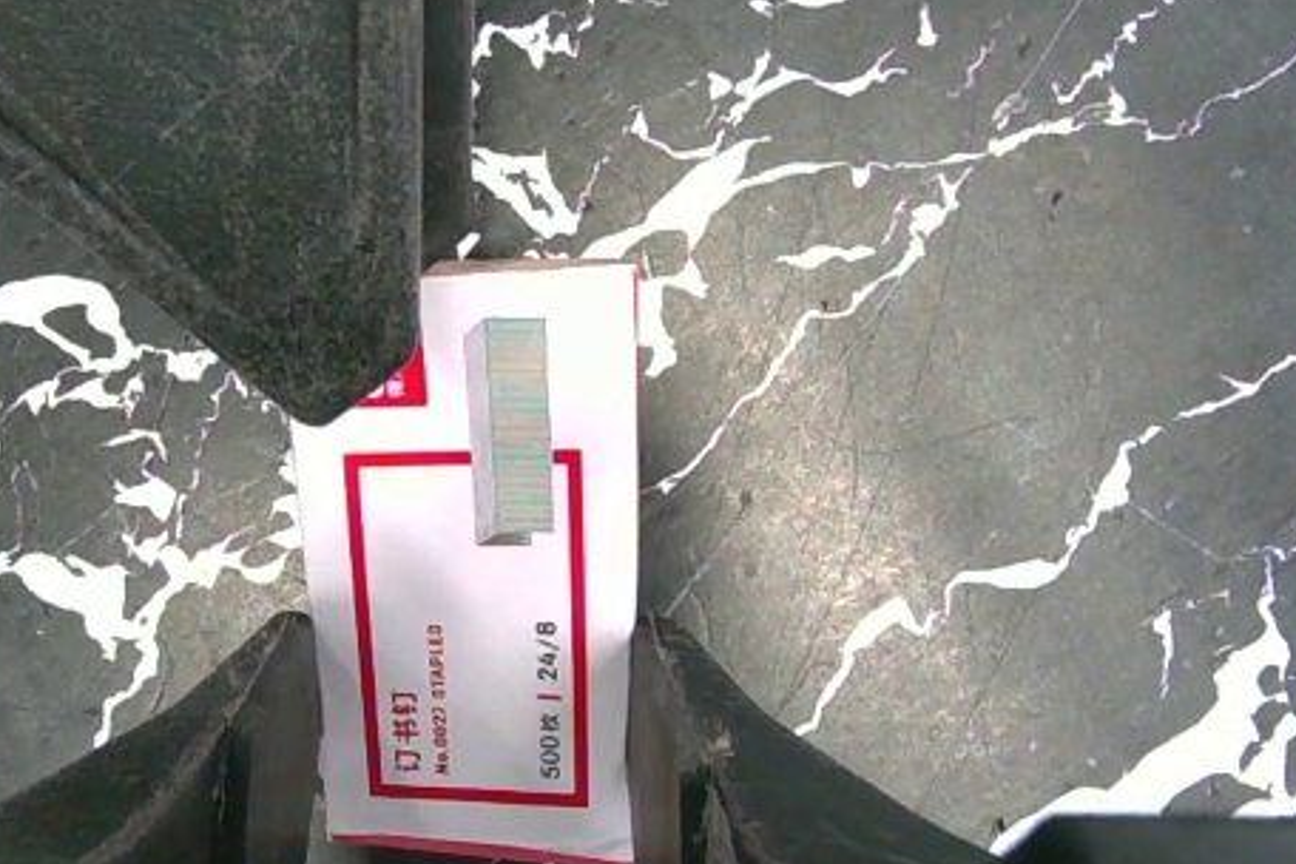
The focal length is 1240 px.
(1) To pick up the small white-and-red staple box, how wide is it across?
A: 0.04 m
B: 0.01 m
C: 0.02 m
D: 0.06 m
Solution: A
(2) Along the viewing direction, how far away is the small white-and-red staple box?
A: 0.07 m
B: 0.04 m
C: 0.14 m
D: 0.02 m
Solution: C
(3) How long is it, the small white-and-red staple box?
A: 0.11 m
B: 0.07 m
Solution: B
